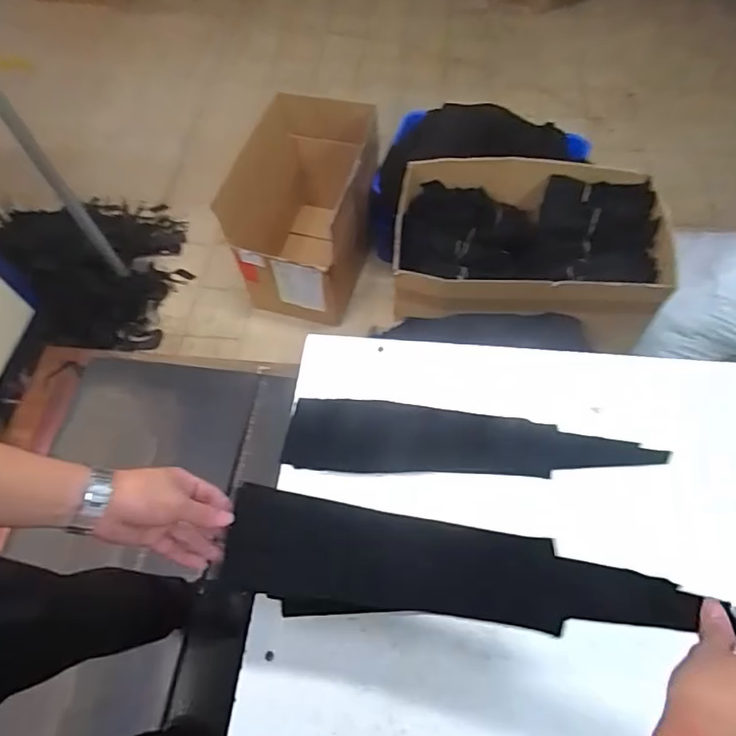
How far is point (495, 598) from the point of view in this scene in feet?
1.638

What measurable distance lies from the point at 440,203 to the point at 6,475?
112.3 centimetres

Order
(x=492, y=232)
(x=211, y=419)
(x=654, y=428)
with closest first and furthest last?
(x=654, y=428), (x=492, y=232), (x=211, y=419)

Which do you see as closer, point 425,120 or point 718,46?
point 425,120

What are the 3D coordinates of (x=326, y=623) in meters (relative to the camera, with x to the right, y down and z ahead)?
(-0.049, 0.301, 0.604)

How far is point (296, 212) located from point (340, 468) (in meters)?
1.422

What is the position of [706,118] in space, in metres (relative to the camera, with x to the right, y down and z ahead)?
(1.171, -0.862, 1.775)

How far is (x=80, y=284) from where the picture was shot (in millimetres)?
1809

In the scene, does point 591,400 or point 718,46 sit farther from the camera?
point 718,46

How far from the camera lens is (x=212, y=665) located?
45.51 inches

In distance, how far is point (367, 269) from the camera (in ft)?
5.683

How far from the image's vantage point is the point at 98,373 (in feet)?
4.936

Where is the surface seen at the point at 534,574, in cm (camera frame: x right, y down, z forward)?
(15.9, 19.7, 49.1)

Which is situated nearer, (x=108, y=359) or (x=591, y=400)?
(x=591, y=400)

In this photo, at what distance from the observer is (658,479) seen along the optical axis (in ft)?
2.139

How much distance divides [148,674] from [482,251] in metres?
1.244

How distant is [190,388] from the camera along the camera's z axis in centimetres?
147.3

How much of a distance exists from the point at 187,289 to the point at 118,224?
1.770ft

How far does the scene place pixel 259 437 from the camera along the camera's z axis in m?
1.429

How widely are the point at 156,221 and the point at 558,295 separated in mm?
1662

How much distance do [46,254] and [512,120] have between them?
1.648m

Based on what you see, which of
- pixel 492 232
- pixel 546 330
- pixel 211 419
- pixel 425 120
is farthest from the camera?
pixel 425 120

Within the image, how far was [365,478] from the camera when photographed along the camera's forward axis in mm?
681
